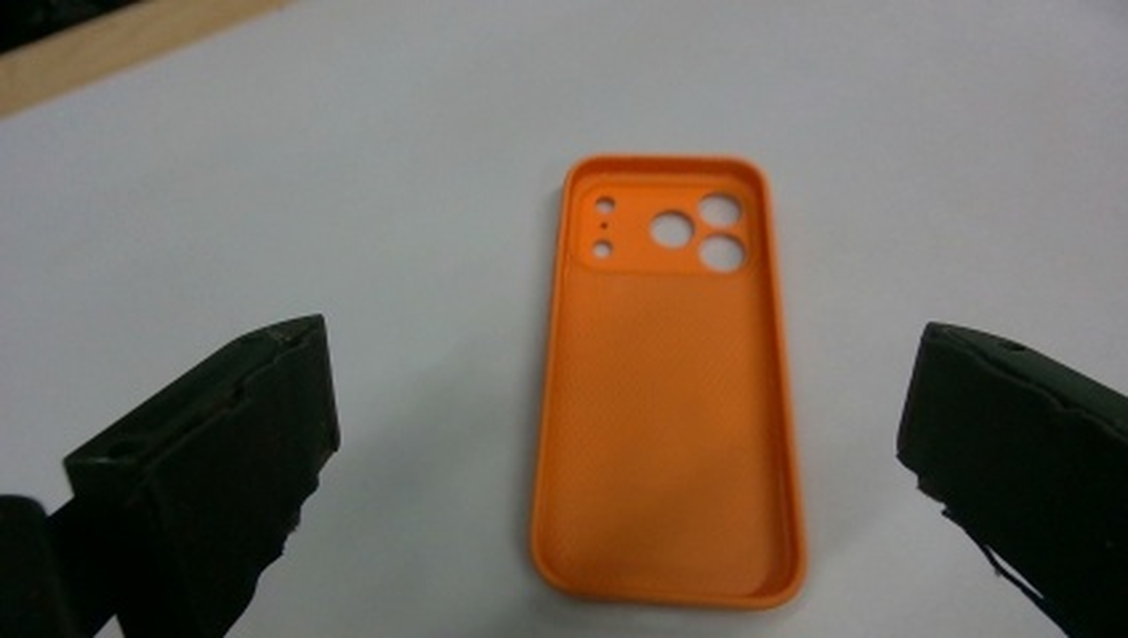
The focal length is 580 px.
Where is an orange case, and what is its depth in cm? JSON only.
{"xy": [669, 511], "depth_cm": 16.9}
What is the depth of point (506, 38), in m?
0.28
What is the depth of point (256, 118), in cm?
26.2
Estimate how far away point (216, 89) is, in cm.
27.3
